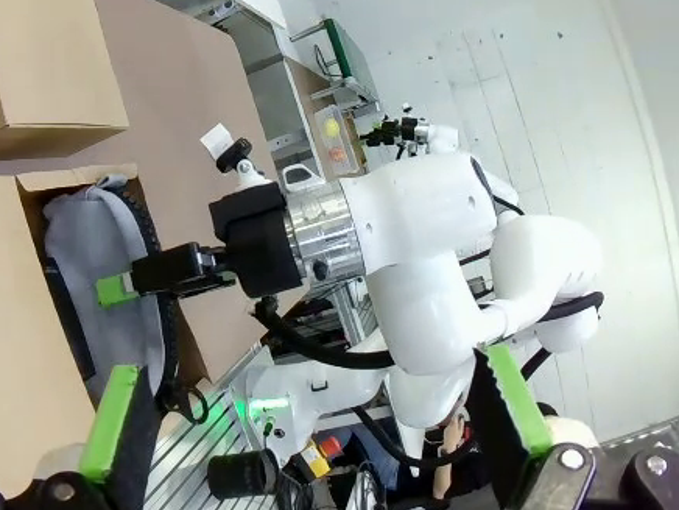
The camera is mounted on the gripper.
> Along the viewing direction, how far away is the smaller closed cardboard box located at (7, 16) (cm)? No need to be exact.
36 cm.
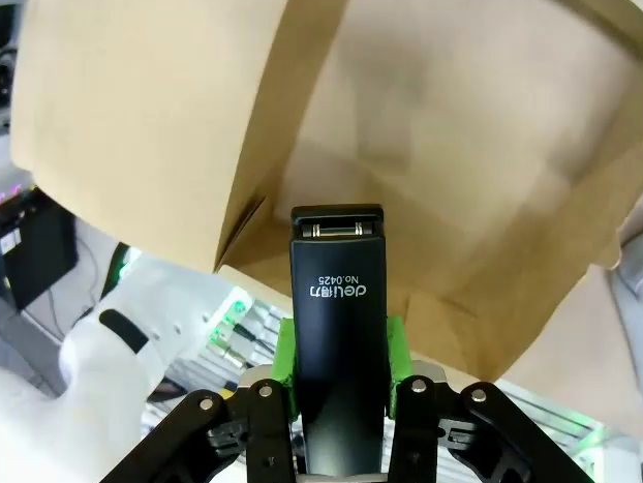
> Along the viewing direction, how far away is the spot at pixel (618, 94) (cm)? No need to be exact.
17 cm.
